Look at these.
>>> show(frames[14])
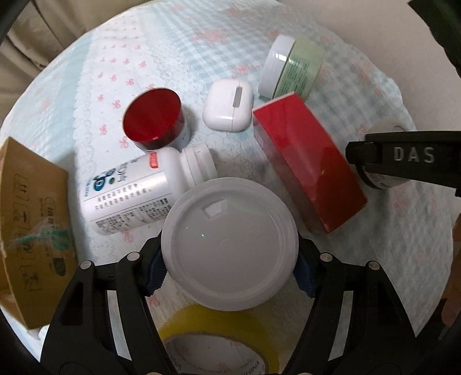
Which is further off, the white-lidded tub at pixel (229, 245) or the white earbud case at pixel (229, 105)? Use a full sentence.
Of the two, the white-lidded tub at pixel (229, 245) and the white earbud case at pixel (229, 105), the farther is the white earbud case.
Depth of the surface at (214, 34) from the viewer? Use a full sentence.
In camera coordinates, the surface at (214, 34) has a depth of 21.1 centimeters.
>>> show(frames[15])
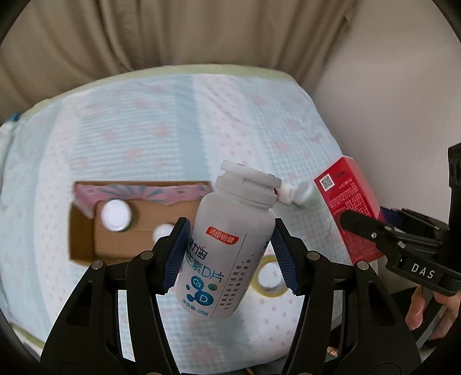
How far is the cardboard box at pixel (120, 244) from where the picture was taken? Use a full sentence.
The estimated depth of the cardboard box at pixel (120, 244) from the camera is 33.6 centimeters.
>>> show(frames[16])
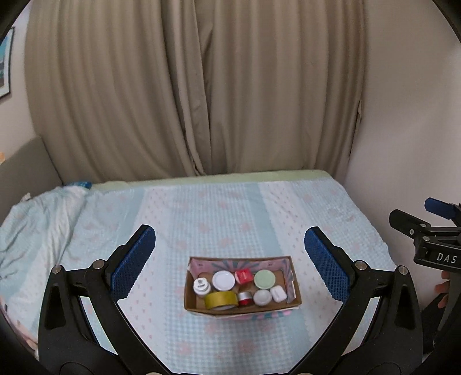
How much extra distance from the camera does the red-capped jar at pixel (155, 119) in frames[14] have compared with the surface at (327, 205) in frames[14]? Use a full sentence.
How much farther the red-capped jar at pixel (155, 119) in frames[14] is than the surface at (327, 205) in frames[14] from the camera: 2.3 centimeters.
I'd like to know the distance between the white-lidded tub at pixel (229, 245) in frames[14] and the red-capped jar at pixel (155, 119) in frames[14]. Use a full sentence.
Measured in 3D, the distance from the white-lidded tub at pixel (229, 245) in frames[14] to the red-capped jar at pixel (155, 119) in frames[14] is 10.4 centimeters.
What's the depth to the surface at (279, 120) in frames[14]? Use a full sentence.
The surface at (279, 120) in frames[14] has a depth from the camera of 11.8 centimeters.
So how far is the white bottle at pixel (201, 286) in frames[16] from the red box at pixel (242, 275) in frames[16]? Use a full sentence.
distance from the white bottle at pixel (201, 286) in frames[16] to the red box at pixel (242, 275) in frames[16] is roughly 12.5 centimeters
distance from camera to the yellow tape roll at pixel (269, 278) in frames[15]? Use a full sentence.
The camera is separated from the yellow tape roll at pixel (269, 278) in frames[15] by 37.4 centimeters.
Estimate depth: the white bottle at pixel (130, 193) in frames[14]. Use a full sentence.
From where the picture was taken, the white bottle at pixel (130, 193) in frames[14] is about 10.2 centimeters away.
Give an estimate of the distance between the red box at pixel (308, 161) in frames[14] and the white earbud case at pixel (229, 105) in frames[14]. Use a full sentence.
The white earbud case at pixel (229, 105) in frames[14] lies at a distance from the red box at pixel (308, 161) in frames[14] of about 8.7 centimeters.
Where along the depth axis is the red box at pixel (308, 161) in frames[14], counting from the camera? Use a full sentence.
From the look of it, the red box at pixel (308, 161) in frames[14] is 10.8 centimeters from the camera.
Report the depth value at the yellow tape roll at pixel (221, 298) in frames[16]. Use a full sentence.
From where the picture was taken, the yellow tape roll at pixel (221, 298) in frames[16] is about 39.1 centimeters away.
